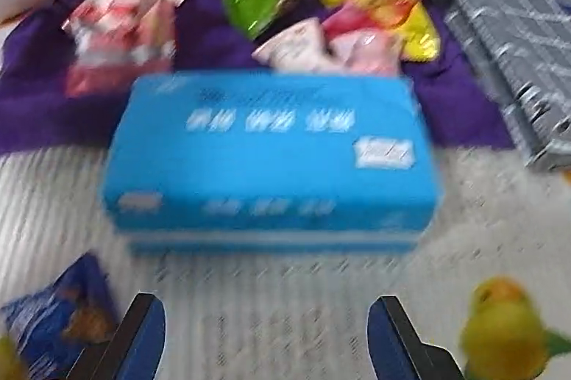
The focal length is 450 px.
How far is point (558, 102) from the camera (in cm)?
25.9
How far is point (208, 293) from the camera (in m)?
0.224
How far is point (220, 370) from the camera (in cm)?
19.8
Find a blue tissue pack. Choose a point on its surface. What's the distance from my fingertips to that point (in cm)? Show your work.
Where the fingertips would meet: at (270, 315), depth ≈ 12.9 cm
Blue tissue pack: at (259, 162), depth ≈ 20.0 cm
Ahead = object depth − fingertip depth = 20.0 − 12.9 = 7.1 cm
Right of the fingertips ≈ -0.4 cm
Down from the fingertips ≈ -4.9 cm
Total distance = √(ahead² + right² + down²) = √(7.1² + (-0.4)² + (-4.9)²) = 8.6 cm
